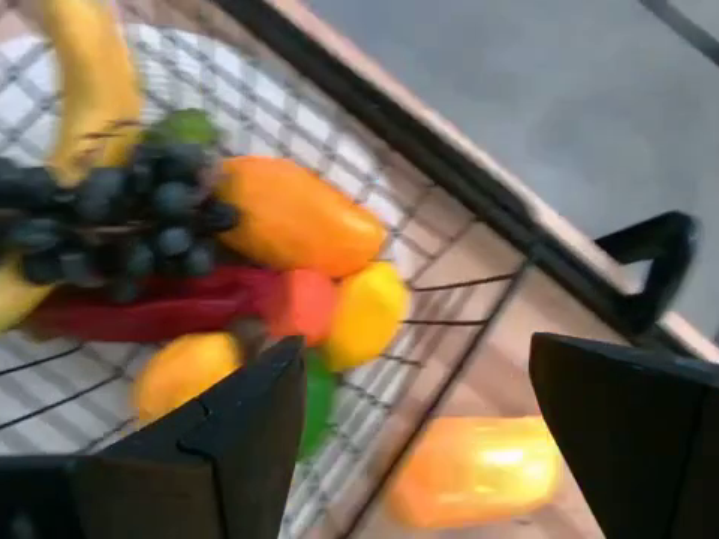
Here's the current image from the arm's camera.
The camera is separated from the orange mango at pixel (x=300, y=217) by 0.273m.
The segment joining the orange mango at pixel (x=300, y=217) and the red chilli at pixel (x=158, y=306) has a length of 0.092m.
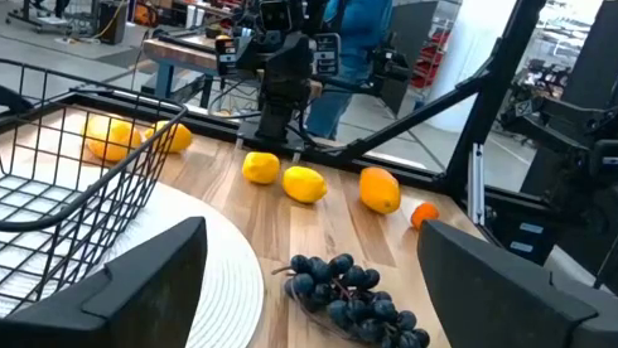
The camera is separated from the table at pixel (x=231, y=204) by 0.526m.
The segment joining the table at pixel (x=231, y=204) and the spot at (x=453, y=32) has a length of 4.619m.
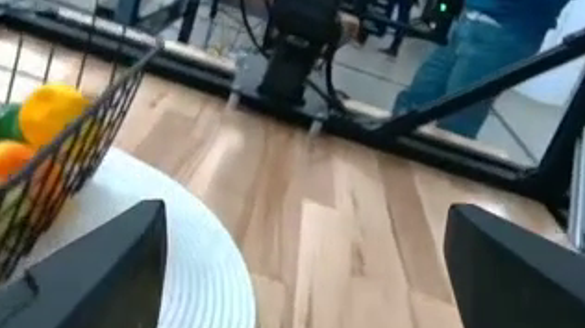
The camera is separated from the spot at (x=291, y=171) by 0.618m.
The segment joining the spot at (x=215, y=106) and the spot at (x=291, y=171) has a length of 0.152m.
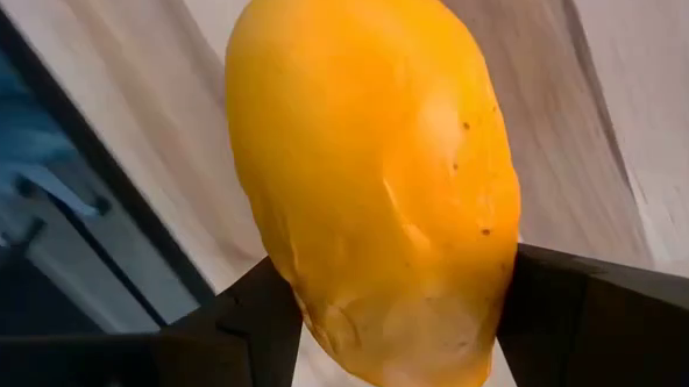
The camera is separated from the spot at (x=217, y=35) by 0.167m.
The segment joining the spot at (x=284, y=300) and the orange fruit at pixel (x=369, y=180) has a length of 0.033m.
